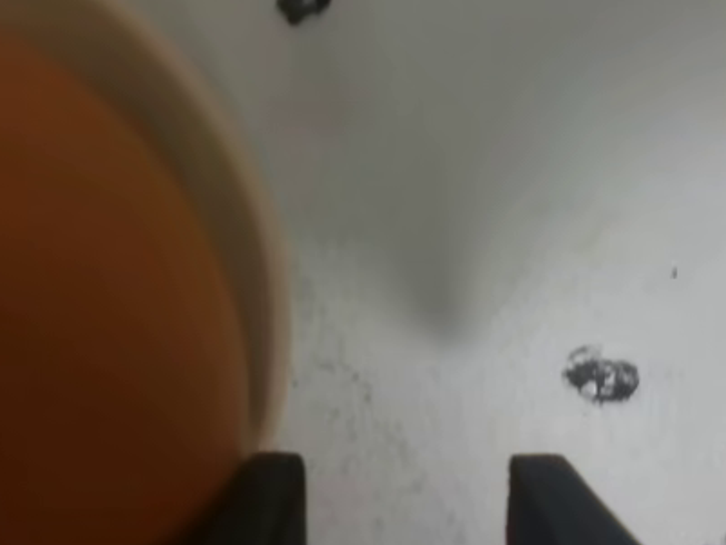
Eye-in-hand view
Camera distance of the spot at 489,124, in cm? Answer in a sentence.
The spot at 489,124 appears at a camera distance of 14.7 centimeters.
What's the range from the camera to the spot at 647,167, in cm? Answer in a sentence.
The distance from the camera to the spot at 647,167 comes out to 14.8 centimeters.
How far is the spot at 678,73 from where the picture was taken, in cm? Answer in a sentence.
The estimated depth of the spot at 678,73 from the camera is 14.6 centimeters.
